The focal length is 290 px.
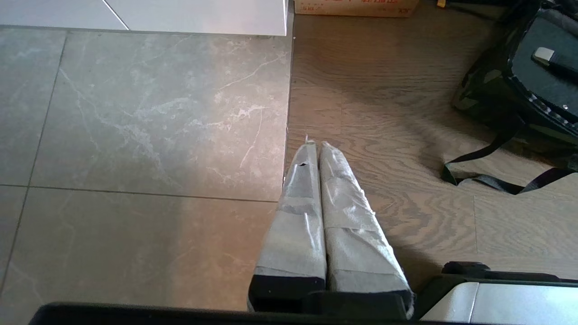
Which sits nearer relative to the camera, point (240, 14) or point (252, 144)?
point (240, 14)

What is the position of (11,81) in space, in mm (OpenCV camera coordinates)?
(-734, -228, 754)

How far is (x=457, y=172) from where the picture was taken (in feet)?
2.223

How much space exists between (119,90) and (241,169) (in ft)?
1.263

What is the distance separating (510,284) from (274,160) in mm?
487

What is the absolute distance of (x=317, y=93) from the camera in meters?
0.726

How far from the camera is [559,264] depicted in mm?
632

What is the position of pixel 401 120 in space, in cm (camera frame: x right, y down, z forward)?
(27.2, -11.5, 70.6)

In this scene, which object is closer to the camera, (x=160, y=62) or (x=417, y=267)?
(x=417, y=267)

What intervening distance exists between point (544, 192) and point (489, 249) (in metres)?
0.190

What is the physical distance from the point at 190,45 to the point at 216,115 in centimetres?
21.4

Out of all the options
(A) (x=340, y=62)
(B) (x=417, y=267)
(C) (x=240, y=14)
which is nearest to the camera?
(C) (x=240, y=14)

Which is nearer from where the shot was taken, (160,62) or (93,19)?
(93,19)

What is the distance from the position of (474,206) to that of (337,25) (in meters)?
0.563

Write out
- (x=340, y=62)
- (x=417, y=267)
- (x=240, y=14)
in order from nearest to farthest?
(x=240, y=14), (x=417, y=267), (x=340, y=62)

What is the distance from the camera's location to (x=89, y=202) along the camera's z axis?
682 millimetres

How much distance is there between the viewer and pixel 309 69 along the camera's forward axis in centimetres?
73.9

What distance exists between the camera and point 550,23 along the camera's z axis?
1.920 ft

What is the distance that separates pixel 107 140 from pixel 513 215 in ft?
3.219

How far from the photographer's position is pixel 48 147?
715 mm

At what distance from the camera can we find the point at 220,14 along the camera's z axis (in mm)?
582

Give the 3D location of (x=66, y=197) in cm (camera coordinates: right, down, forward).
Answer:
(-54.0, 7.3, 68.9)

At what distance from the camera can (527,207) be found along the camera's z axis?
0.657 meters
